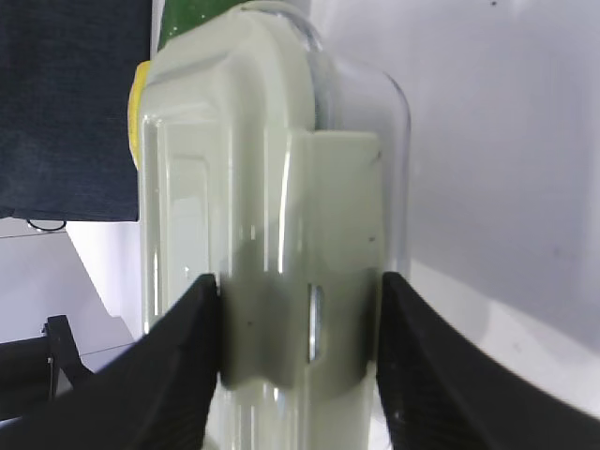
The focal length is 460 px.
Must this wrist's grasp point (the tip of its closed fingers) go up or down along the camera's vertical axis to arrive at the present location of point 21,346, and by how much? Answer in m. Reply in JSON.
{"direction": "down", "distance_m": 0.159}

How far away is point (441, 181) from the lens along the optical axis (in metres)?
0.123

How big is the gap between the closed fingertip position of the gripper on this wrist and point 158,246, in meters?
0.048

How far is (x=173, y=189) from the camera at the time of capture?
0.128m

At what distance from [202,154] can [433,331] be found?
66 millimetres

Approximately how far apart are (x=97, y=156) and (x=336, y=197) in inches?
11.18

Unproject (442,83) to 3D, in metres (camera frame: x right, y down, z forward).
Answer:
(0.036, -0.032, 0.120)

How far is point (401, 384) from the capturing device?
93 mm

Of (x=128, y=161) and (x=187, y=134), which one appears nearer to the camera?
(x=187, y=134)

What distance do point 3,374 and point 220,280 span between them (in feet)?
2.096

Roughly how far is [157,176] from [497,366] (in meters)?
0.104

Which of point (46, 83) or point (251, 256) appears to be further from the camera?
point (46, 83)

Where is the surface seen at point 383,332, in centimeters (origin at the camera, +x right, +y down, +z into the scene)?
(1.8, 2.8, 10.4)

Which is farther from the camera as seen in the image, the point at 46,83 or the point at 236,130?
the point at 46,83

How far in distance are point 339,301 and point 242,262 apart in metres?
0.022

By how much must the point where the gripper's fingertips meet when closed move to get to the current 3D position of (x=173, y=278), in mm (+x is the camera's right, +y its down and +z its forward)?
(-36, -5, 12)

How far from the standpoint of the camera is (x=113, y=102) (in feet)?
1.053

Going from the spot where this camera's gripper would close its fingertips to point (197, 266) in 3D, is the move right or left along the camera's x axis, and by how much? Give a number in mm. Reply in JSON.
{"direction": "left", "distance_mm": 26}

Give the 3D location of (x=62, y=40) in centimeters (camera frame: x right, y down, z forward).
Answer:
(-14.8, -10.3, 28.7)

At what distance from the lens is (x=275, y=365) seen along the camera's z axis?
96mm

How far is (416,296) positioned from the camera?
10.1 centimetres

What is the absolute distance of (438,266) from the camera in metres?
0.126

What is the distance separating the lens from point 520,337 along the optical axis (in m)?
0.110

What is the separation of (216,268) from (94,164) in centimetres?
25.7

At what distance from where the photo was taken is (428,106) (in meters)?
0.124
